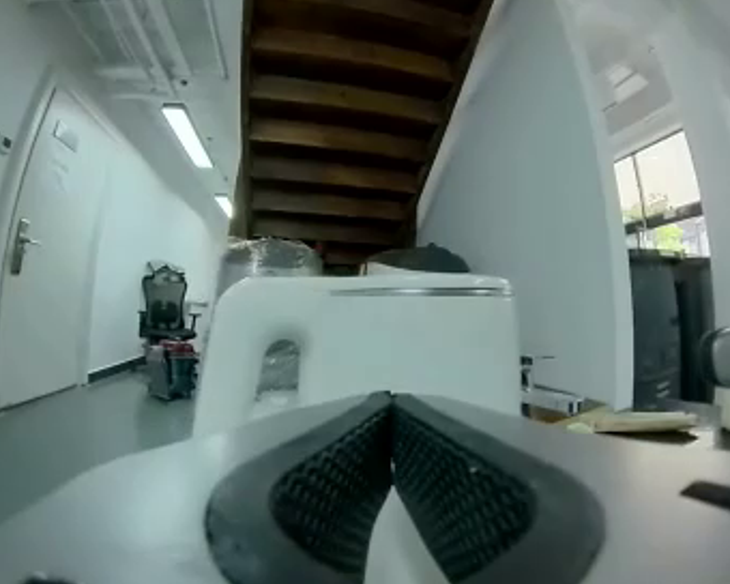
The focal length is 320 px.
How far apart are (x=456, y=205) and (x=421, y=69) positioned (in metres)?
0.892

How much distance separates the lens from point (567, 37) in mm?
945

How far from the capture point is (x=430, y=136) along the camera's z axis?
2001 mm

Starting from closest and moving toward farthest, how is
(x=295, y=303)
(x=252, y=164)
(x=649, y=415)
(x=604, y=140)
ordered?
(x=295, y=303) < (x=649, y=415) < (x=604, y=140) < (x=252, y=164)

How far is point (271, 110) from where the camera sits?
1.776 meters

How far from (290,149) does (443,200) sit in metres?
1.143

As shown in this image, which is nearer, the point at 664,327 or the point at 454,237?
the point at 664,327

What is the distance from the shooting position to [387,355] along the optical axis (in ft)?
0.595

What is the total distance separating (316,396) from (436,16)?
1.955 m

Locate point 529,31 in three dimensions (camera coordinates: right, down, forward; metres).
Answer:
(0.818, -1.278, 1.162)

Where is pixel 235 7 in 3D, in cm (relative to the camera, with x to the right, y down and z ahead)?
(-78.2, -156.3, 134.1)

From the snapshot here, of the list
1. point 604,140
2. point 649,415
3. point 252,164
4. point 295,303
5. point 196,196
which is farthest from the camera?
point 196,196

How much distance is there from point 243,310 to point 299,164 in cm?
216.5

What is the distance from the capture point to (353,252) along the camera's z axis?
8.877 feet

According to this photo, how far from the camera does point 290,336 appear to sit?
178 mm

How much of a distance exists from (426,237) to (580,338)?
5.390 ft

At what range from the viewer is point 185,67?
182.0cm

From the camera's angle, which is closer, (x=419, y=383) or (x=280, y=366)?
(x=419, y=383)

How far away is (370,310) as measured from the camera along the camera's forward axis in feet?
0.589

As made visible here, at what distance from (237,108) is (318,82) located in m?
1.434

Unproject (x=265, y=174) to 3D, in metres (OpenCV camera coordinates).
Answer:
(-0.692, -0.777, 2.066)

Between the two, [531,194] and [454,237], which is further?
[454,237]

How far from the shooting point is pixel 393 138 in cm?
200.4
